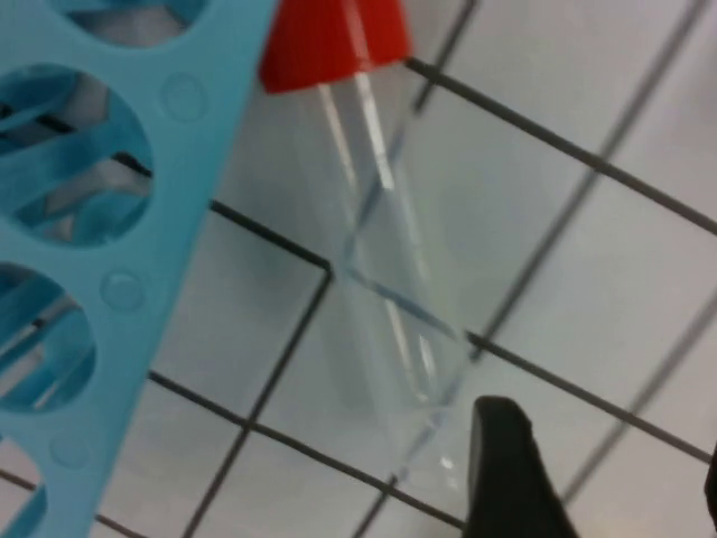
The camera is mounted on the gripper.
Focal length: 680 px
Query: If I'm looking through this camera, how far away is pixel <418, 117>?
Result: 16.0 centimetres
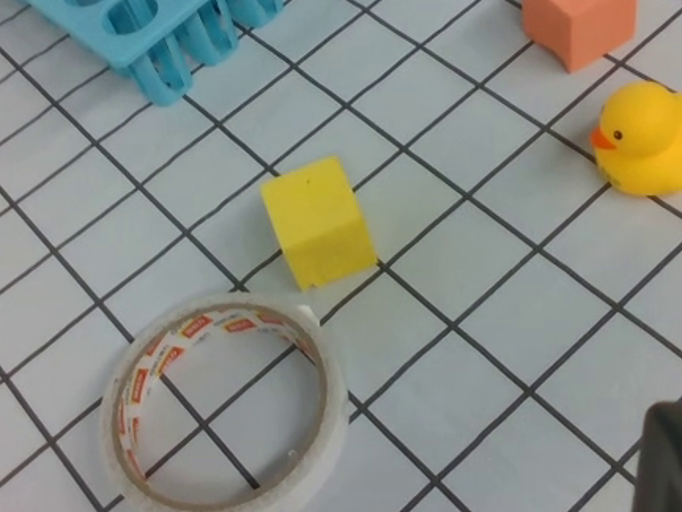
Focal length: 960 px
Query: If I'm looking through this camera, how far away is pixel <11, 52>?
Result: 51.5 centimetres
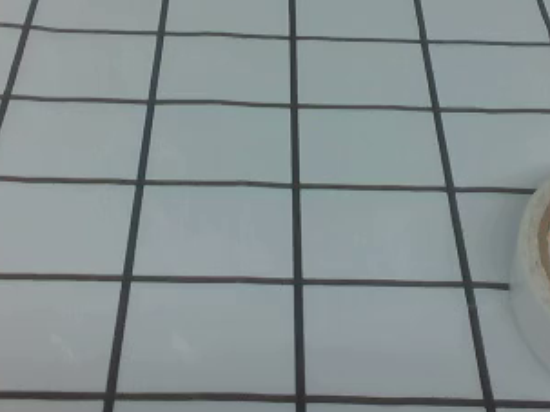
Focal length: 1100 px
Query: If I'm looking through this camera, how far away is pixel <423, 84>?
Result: 37.5 centimetres
